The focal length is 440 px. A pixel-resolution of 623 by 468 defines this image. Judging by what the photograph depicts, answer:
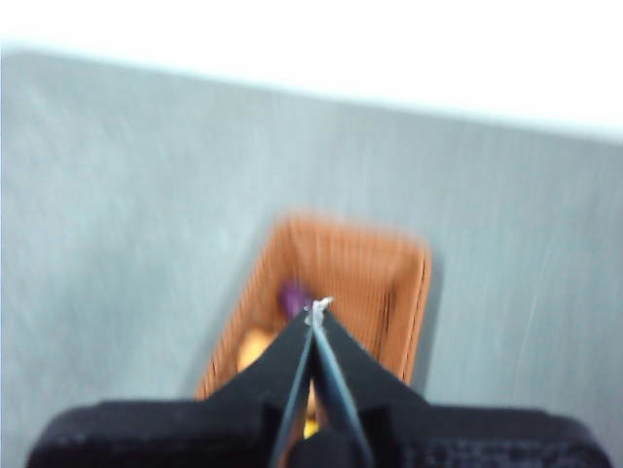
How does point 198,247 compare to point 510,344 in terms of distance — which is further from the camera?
point 198,247

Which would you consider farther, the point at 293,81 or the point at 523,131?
the point at 293,81

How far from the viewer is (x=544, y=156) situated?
67.8 cm

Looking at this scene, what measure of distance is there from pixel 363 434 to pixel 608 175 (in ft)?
2.386

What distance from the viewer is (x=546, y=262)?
0.565m

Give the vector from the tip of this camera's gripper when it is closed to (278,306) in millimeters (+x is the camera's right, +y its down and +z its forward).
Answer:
(-49, 63, 395)

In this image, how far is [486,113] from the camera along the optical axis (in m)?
0.735

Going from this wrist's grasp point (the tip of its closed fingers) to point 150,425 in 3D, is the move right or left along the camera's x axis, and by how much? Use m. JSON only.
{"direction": "left", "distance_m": 0.020}

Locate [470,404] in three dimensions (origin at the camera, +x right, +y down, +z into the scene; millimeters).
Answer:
(160, 181, 465)

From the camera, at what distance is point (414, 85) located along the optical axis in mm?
731

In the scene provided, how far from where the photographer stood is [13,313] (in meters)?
0.543

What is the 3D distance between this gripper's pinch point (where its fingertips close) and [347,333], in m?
0.029

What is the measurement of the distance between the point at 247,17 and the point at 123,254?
1.404ft

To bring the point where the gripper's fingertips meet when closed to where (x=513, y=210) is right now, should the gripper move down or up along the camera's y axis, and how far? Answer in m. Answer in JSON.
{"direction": "up", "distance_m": 0.057}

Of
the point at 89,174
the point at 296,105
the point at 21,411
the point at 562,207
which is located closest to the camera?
the point at 21,411

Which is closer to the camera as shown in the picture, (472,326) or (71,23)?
(472,326)

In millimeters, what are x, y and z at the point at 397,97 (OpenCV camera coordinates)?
(135, -233, 757)

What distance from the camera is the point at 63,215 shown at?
0.638 metres

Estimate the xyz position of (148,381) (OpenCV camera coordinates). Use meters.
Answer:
(-0.189, 0.165, 0.489)

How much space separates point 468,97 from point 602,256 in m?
0.320

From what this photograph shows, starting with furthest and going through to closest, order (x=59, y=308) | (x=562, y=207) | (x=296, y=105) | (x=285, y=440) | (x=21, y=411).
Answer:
1. (x=296, y=105)
2. (x=562, y=207)
3. (x=59, y=308)
4. (x=21, y=411)
5. (x=285, y=440)

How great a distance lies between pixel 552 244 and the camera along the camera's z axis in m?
0.582

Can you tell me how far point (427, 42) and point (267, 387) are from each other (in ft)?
2.257

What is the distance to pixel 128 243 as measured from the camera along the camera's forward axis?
1.983ft

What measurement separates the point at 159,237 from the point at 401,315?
347mm

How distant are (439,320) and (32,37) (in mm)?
929

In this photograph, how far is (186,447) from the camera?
5.2 centimetres
